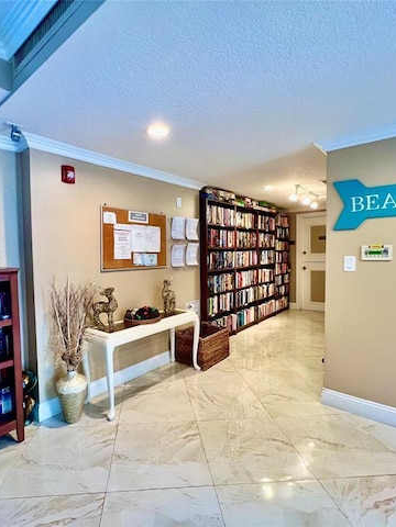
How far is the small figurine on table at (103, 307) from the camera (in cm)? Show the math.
Endpoints: (108, 287), (102, 330)
Actual span ≈ 36.5 cm
Span in pixels = √((108 − 102)² + (330 − 287)²) = 43 px
Focal length ≈ 290 px
Depth = focal length × actual span / span in pixels = 290 × 36.5 / 43 = 246.2 cm
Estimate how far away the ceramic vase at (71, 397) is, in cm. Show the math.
Endpoints: (68, 371), (80, 419)
Actual span ≈ 37.9 cm
Span in pixels = √((80 − 68)² + (419 − 371)²) = 49 px
Depth = focal length × actual span / span in pixels = 290 × 37.9 / 49 = 224.3 cm
